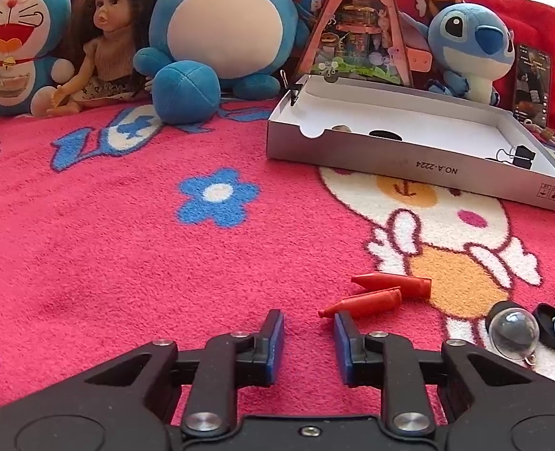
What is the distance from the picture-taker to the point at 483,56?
0.395 meters

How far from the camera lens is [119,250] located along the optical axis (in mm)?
206

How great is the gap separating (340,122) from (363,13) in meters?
0.178

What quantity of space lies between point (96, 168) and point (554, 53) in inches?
28.97

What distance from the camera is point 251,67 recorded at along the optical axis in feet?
1.398

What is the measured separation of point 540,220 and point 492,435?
11.29 inches

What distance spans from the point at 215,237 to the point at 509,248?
0.686 feet

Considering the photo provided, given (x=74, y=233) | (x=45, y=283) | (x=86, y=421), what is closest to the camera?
(x=86, y=421)

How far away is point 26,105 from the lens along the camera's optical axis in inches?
17.00

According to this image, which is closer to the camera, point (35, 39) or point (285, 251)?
point (285, 251)

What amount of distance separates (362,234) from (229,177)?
4.64 inches

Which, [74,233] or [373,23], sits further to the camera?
[373,23]

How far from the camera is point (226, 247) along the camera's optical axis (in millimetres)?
214

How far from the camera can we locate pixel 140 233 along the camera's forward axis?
219mm

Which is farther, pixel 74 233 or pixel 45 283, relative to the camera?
pixel 74 233

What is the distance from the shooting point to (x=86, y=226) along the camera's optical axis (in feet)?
0.729

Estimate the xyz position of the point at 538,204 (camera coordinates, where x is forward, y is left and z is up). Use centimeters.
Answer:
(26.4, -24.2, 2.1)

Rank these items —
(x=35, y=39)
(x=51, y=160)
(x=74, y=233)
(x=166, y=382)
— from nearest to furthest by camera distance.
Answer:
(x=166, y=382) → (x=74, y=233) → (x=51, y=160) → (x=35, y=39)

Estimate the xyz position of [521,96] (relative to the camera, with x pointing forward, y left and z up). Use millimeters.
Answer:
(479, -417, 230)

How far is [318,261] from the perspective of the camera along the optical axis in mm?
206

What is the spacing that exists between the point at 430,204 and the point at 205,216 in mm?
170

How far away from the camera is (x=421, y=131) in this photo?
0.385m

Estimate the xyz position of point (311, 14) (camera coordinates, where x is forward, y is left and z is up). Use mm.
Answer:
(433, -42, 296)
